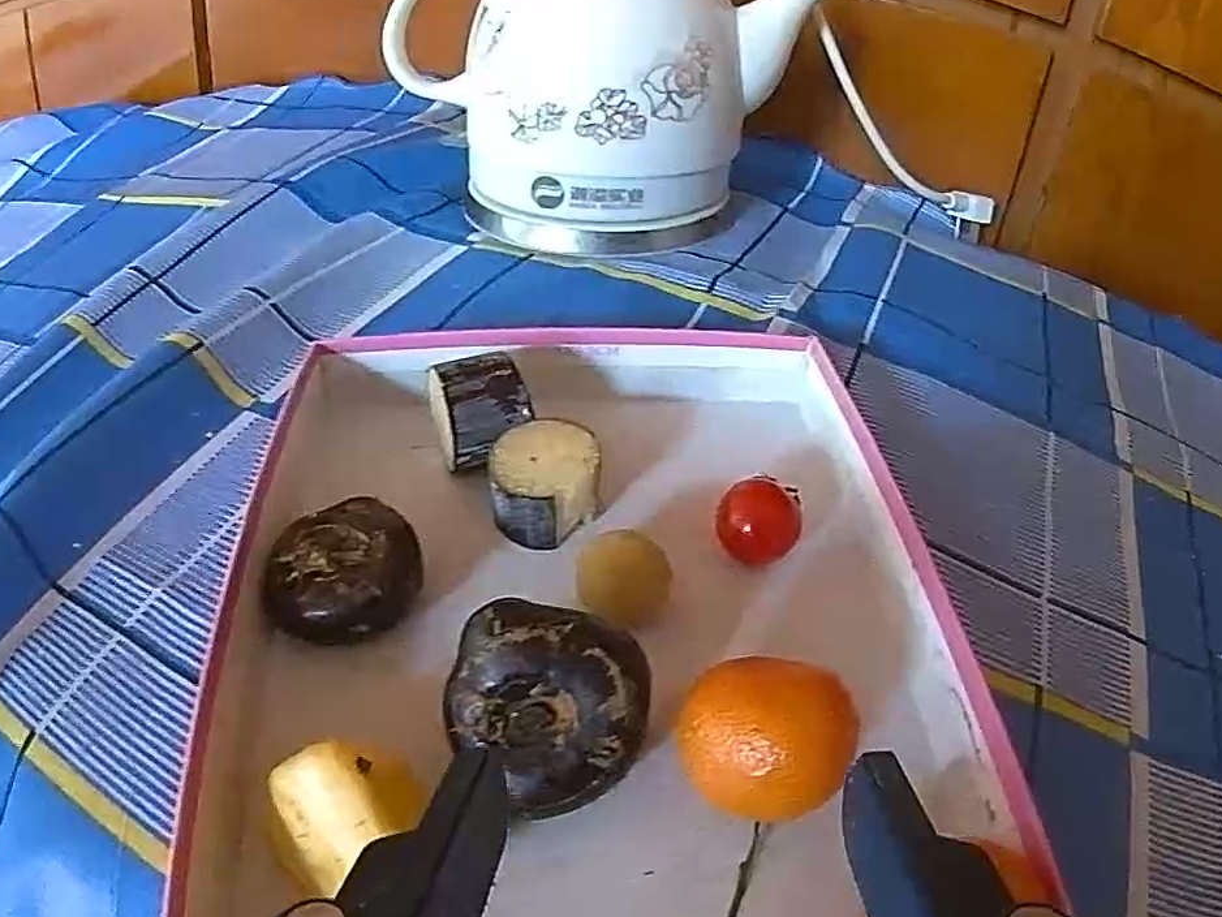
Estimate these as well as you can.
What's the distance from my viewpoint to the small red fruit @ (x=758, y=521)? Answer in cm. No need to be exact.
23
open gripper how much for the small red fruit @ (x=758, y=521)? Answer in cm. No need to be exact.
3
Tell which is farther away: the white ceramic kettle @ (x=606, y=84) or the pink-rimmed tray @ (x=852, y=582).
white ceramic kettle
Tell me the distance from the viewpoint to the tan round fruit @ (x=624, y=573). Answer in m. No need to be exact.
0.21
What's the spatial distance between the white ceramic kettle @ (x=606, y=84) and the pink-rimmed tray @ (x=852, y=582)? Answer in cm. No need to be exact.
25
